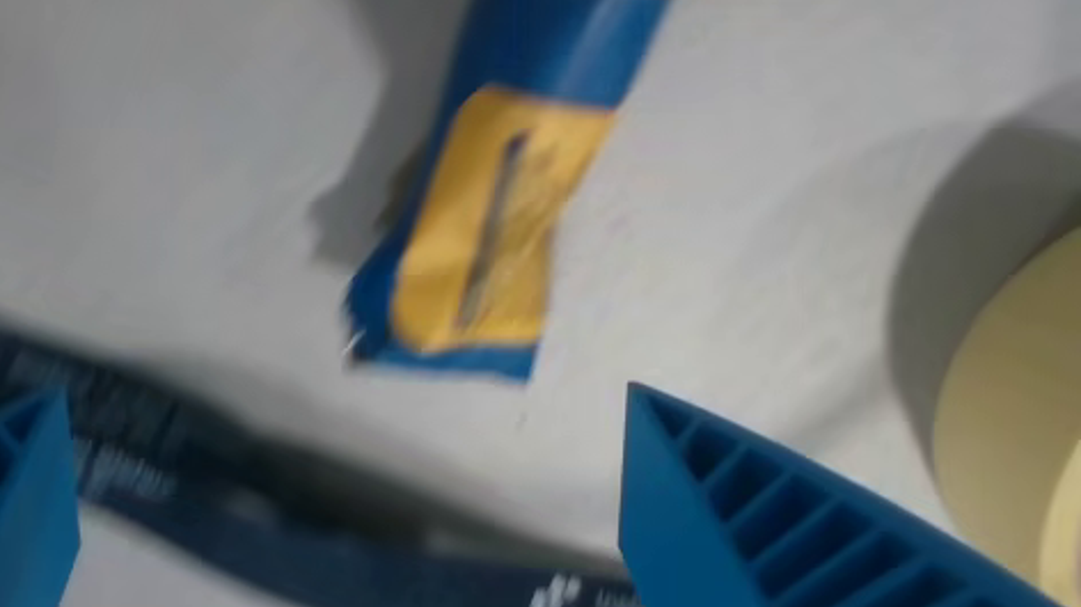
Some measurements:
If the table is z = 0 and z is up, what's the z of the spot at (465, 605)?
Approx. 1.7 cm
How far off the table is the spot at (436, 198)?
Approx. 2.8 cm
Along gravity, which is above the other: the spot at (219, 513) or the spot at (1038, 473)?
The spot at (1038, 473)
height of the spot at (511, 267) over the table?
Approx. 3.1 cm
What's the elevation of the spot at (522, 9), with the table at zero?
Approx. 2.9 cm
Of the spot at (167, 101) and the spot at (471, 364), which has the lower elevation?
The spot at (167, 101)
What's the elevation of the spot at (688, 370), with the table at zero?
Approx. 0.0 cm
